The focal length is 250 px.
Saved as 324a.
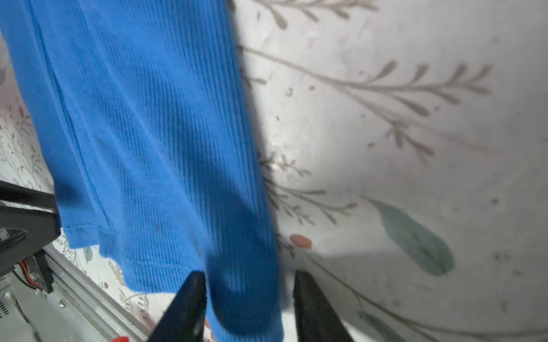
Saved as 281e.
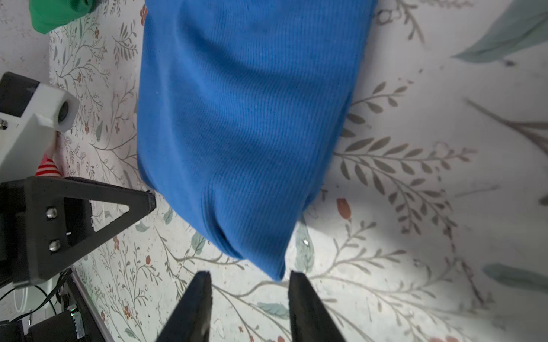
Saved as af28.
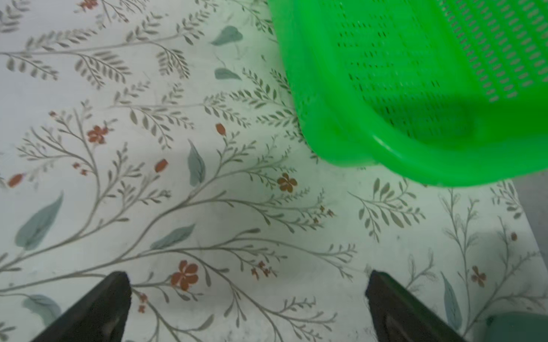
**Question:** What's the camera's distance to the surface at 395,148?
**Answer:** 0.105 m

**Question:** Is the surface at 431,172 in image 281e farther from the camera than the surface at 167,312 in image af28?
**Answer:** no

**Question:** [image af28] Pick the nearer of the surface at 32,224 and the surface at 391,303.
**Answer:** the surface at 391,303

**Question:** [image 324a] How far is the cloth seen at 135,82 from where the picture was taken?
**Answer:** 0.088 m

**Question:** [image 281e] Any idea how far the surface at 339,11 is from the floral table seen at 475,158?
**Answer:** 0.072 m

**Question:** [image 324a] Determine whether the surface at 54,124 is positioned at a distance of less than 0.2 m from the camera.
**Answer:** yes

